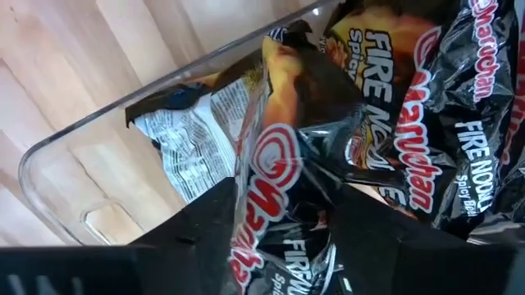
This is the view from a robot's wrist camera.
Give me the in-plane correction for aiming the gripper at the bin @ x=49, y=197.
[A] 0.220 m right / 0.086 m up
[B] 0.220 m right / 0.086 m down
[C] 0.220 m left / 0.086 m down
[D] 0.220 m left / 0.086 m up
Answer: C
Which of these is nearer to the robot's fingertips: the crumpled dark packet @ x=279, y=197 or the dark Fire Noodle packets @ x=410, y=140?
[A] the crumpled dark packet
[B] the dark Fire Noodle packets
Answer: A
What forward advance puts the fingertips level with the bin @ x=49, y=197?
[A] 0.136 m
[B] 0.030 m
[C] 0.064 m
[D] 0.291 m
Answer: A
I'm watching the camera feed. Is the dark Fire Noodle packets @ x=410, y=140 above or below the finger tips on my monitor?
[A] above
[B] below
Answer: A
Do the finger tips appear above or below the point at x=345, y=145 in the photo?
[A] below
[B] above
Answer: A
